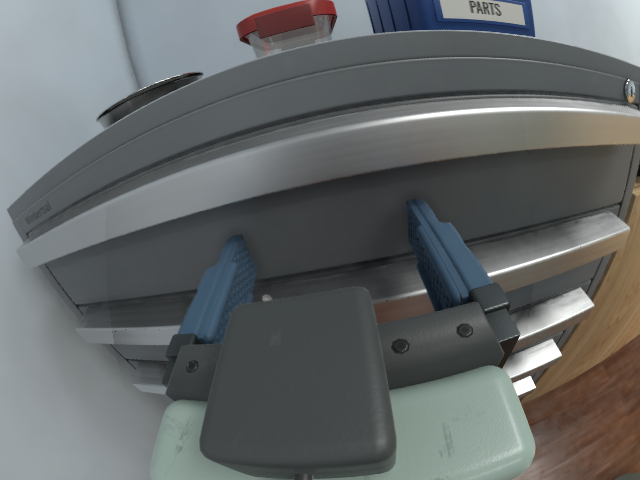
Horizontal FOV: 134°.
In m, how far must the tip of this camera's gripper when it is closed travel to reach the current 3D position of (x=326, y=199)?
0.024

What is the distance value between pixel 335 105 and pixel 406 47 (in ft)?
0.169

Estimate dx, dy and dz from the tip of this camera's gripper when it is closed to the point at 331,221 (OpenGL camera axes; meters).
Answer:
(0.003, 0.010, -0.016)

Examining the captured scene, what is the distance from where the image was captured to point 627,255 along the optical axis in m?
0.254

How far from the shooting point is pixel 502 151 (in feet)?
0.368

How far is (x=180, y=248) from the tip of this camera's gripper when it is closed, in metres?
0.111

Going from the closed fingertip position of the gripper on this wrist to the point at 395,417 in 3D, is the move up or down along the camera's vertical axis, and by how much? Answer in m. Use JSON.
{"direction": "down", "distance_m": 0.039}

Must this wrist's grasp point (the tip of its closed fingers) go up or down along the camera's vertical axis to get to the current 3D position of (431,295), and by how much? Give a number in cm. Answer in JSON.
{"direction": "down", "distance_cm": 2.7}

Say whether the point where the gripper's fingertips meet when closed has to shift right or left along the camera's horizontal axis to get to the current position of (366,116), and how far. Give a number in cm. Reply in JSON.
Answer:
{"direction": "right", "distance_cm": 1.8}

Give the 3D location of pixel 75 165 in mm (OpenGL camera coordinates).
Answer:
(-184, 56, -142)

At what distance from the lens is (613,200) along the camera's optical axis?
6.25 inches

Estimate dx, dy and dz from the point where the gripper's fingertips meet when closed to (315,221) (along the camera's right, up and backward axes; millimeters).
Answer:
(-7, 10, -16)

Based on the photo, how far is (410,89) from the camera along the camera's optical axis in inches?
5.04

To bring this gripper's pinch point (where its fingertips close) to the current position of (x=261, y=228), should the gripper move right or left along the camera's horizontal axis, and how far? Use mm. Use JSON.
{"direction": "left", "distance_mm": 42}

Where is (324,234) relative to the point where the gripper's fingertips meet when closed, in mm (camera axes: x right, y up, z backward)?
(-1, 2, -21)

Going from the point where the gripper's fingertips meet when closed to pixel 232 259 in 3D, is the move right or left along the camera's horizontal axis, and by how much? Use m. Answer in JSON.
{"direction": "left", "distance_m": 0.049}

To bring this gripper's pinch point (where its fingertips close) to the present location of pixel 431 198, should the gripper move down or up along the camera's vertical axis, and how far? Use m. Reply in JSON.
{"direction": "up", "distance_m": 0.025}

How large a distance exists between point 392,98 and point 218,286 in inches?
5.19

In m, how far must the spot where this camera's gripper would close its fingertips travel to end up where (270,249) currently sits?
0.048

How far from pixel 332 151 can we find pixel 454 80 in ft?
0.286
